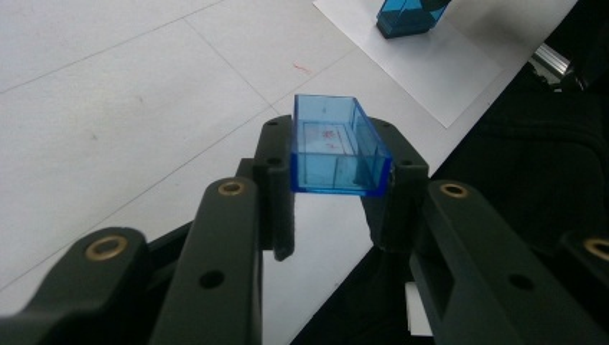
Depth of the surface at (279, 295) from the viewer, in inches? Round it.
6 inches.

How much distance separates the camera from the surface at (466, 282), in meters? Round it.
0.06 meters.

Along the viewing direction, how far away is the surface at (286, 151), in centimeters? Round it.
9 centimeters.

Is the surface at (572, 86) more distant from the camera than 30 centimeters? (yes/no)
Yes.

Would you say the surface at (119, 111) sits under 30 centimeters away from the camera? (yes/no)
Yes.

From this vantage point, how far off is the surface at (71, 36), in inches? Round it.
7 inches.

